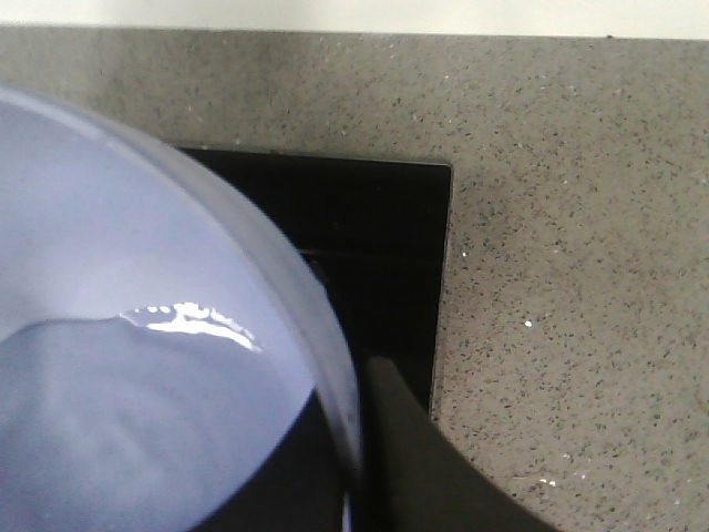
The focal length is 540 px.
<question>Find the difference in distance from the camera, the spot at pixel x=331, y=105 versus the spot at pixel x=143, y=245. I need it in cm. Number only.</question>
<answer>26.2</answer>
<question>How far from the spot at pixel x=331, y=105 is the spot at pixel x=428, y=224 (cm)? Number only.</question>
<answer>12.0</answer>
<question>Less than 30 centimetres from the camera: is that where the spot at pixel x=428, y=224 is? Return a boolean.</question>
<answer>False</answer>
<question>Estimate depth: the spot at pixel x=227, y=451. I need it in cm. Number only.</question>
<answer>15.1</answer>
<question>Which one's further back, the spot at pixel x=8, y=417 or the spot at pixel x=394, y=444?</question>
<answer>spot at pixel x=8, y=417</answer>
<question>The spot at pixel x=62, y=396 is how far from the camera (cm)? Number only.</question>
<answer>16.3</answer>
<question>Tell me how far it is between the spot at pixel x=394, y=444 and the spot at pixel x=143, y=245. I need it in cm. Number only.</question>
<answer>9.7</answer>
